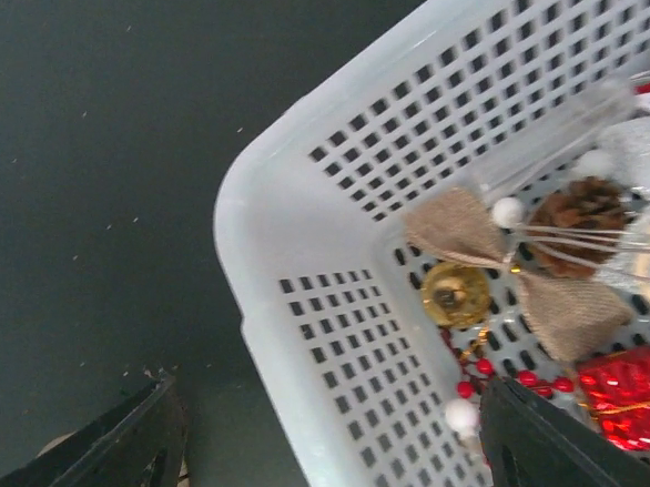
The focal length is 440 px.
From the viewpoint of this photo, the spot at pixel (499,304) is 8.8 in away.
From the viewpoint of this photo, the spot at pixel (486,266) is 8.5 in away.
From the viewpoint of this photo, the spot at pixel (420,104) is 7.1 in away.
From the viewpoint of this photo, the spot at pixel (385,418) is 7.1 in away.
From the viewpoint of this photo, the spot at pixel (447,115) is 7.6 in away.
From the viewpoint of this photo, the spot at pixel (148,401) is 3.1 in away.
